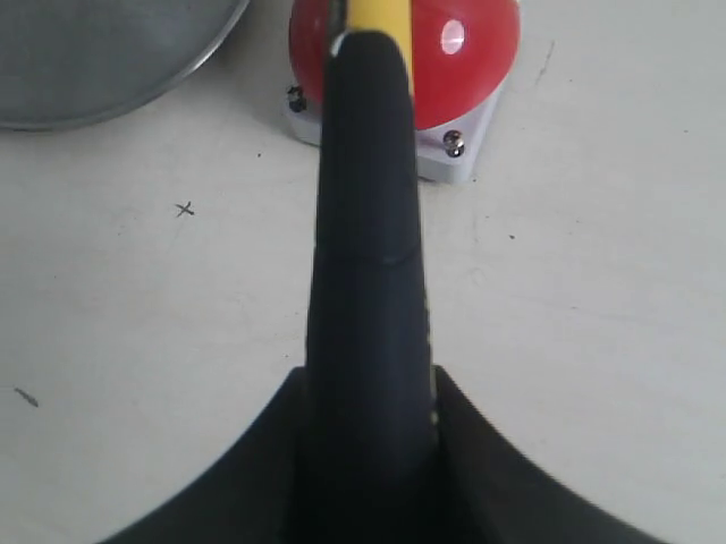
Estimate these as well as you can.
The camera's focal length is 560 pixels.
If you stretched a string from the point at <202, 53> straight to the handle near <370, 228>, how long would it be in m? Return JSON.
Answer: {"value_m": 0.209}
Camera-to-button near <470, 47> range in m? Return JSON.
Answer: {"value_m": 0.201}
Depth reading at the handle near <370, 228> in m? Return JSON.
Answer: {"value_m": 0.082}
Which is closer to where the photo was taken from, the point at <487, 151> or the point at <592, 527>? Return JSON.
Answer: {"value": "point at <592, 527>"}
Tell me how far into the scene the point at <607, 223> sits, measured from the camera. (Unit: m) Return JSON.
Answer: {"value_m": 0.232}
